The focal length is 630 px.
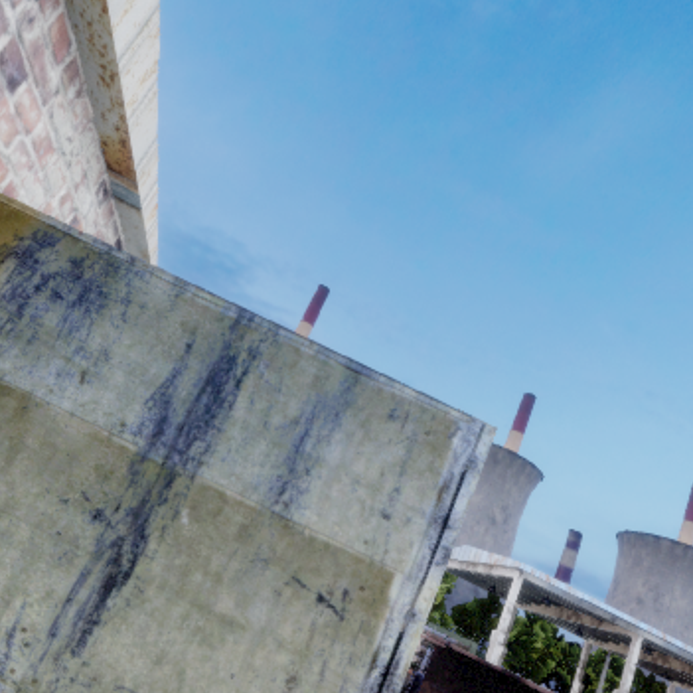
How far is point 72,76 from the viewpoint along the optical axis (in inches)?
137

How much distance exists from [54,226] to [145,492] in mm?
1276

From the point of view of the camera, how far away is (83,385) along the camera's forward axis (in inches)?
103

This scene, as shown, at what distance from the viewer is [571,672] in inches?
2431

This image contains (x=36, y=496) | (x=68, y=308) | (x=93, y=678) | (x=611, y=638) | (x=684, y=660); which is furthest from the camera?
(x=611, y=638)

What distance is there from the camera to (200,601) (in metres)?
2.42

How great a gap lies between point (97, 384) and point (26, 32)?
1721mm

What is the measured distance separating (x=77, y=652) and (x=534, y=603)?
44.9 metres

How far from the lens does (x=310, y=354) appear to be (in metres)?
2.80

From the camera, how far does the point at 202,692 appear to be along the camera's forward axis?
7.62ft

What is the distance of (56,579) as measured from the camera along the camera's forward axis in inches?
93.0

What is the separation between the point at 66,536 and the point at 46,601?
24 centimetres

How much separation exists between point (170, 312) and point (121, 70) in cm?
162

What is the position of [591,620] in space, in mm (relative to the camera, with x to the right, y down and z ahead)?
(13934, 15807, 36720)

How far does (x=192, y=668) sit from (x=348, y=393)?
1.24 meters

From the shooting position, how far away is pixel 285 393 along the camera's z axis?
8.94ft

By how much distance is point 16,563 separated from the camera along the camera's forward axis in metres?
2.36

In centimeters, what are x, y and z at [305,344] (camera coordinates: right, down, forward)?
(-19, 0, 281)

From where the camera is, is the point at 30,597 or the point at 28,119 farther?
the point at 28,119

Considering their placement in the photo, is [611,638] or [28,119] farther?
[611,638]

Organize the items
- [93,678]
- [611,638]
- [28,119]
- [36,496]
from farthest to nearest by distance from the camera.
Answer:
1. [611,638]
2. [28,119]
3. [36,496]
4. [93,678]

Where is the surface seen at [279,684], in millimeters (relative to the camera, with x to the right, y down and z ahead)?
(-261, 1287, 2373)
